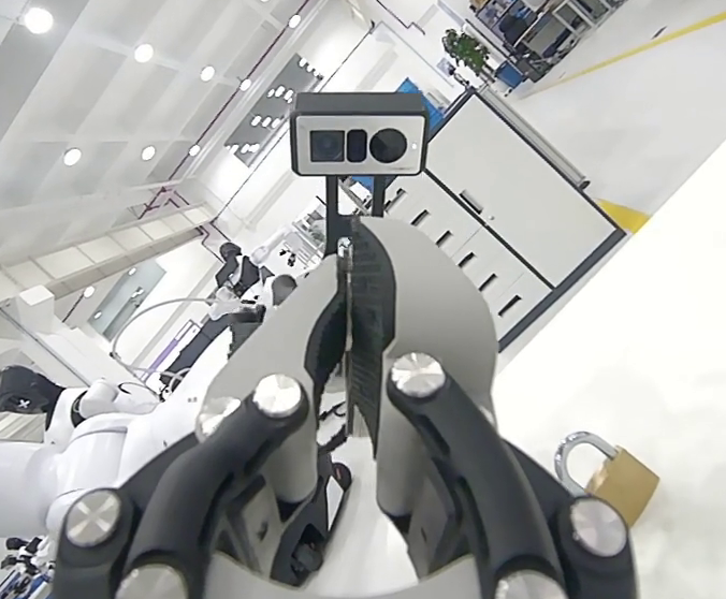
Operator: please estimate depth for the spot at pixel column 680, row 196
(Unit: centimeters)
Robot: About 52.3 centimeters.
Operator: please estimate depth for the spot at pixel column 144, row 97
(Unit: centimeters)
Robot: About 502.9 centimeters.
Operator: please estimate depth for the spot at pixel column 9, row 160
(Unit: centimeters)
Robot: About 409.5 centimeters.
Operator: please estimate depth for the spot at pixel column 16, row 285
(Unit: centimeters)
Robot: About 493.0 centimeters.
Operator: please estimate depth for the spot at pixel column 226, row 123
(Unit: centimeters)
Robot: About 598.2 centimeters.
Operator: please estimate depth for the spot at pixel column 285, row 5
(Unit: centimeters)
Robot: About 581.2 centimeters.
